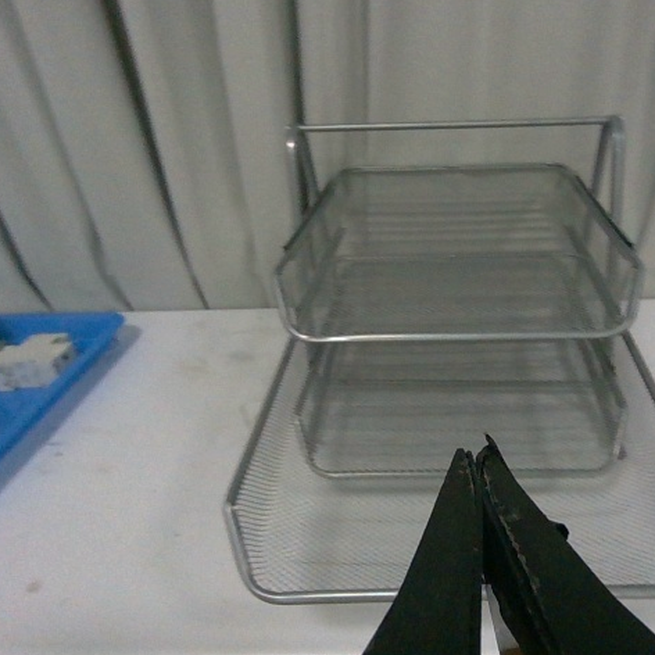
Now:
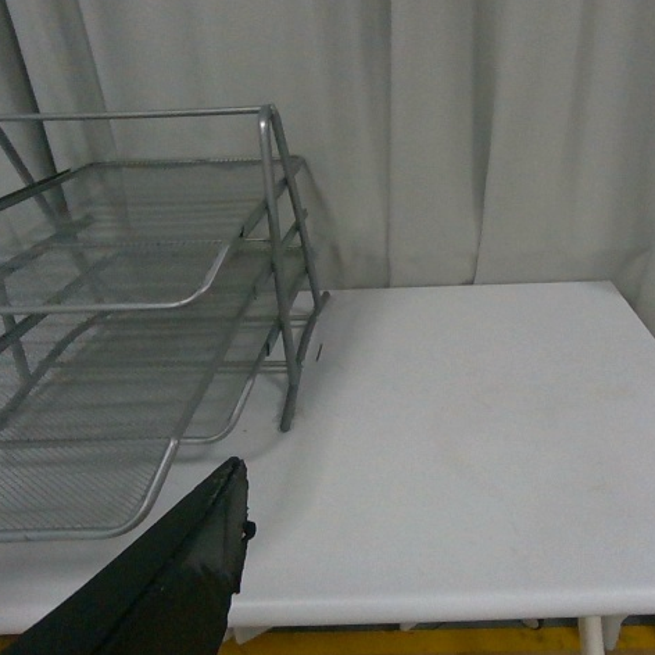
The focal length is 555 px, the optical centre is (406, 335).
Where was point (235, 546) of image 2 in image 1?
on the gripper
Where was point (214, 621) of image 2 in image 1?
on the gripper
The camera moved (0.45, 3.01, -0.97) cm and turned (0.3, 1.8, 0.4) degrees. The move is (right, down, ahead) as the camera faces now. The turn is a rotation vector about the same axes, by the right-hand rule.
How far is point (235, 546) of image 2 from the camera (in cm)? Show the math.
Match in image 1: it moves with the camera, so can't triangulate
Depth by eye ≈ 9.3 cm
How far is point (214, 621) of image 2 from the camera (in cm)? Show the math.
Match in image 1: it moves with the camera, so can't triangulate
Depth by eye ≈ 8.6 cm
